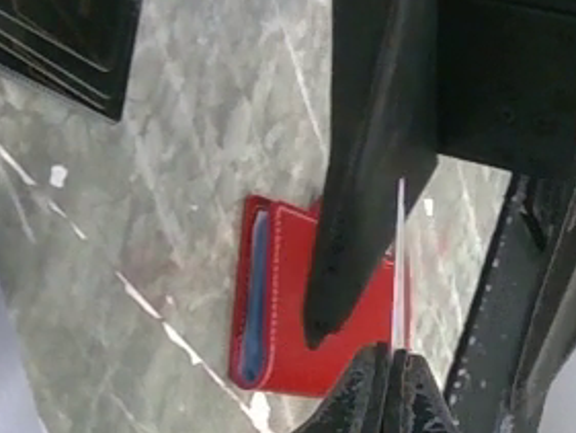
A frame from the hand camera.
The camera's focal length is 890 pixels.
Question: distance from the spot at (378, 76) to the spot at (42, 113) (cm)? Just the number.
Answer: 13.5

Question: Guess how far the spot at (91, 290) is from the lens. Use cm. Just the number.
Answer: 29.9

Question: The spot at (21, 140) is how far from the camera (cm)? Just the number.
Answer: 28.3

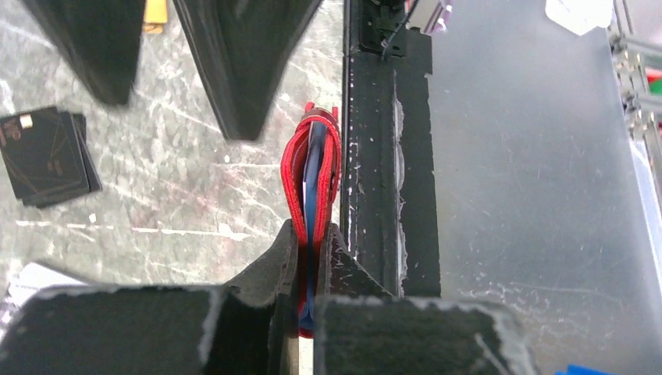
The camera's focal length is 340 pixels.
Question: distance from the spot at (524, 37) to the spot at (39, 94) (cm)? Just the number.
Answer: 68.2

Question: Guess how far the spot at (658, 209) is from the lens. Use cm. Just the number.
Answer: 54.7

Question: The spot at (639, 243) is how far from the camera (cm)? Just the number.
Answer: 51.8

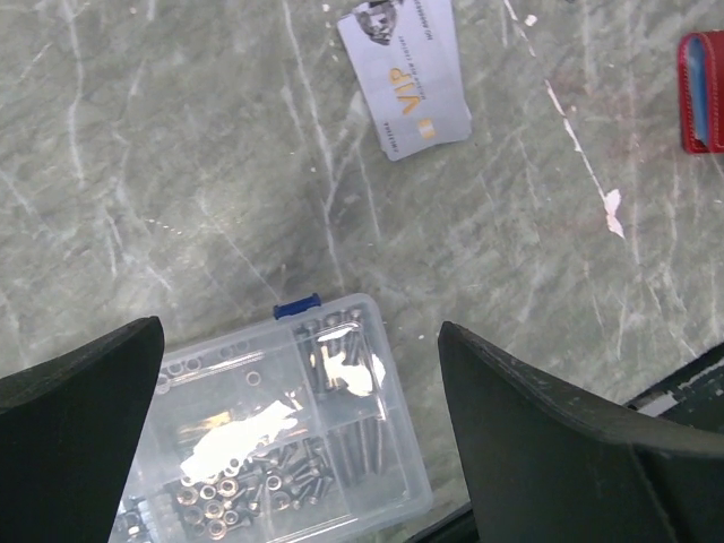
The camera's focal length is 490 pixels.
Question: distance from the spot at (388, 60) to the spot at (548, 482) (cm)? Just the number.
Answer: 25.8

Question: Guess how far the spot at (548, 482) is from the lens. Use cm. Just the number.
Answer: 8.3

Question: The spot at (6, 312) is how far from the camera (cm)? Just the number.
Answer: 27.1

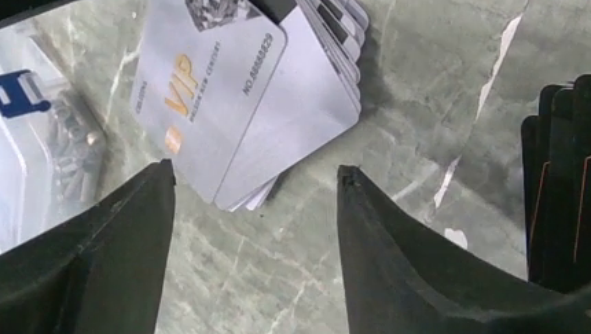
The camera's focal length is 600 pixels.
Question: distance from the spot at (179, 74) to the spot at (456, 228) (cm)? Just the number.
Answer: 10.8

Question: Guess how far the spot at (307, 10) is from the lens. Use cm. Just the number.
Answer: 15.9

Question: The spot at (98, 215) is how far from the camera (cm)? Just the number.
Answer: 10.7

